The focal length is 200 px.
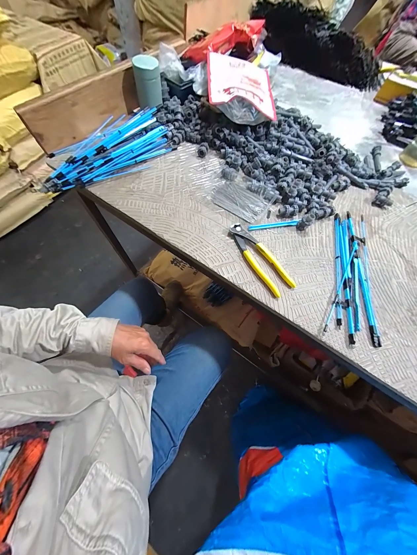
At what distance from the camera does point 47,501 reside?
0.136 meters

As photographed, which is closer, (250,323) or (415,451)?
(415,451)

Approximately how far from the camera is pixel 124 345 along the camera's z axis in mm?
351

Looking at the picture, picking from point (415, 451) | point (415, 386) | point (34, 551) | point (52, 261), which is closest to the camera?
point (34, 551)

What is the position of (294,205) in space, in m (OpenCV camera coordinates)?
(0.187, -0.157, 0.429)

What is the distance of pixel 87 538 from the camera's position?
6.01 inches

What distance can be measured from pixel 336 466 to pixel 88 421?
47.0 centimetres

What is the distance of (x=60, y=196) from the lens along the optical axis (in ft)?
4.459

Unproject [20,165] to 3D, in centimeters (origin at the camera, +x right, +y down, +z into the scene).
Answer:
(-103.9, -62.0, 109.5)

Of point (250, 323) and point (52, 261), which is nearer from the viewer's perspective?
point (250, 323)

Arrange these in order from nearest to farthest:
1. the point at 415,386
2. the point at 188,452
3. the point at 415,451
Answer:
the point at 415,386 → the point at 415,451 → the point at 188,452

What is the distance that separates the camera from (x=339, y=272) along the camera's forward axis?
37.8 cm

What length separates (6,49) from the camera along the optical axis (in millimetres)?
884

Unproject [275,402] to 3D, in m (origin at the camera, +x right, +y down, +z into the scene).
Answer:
(0.289, 0.540, 0.852)

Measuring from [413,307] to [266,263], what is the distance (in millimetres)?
268

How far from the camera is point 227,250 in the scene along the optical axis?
0.392 meters

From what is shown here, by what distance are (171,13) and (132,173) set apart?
187.9cm

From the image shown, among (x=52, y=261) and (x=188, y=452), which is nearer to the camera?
(x=188, y=452)

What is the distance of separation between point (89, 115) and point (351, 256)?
0.685 metres

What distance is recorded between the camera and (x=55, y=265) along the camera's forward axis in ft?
3.860

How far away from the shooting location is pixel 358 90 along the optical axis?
67.6 centimetres

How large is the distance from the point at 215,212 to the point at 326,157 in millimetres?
316

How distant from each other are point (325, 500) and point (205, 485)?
640 millimetres
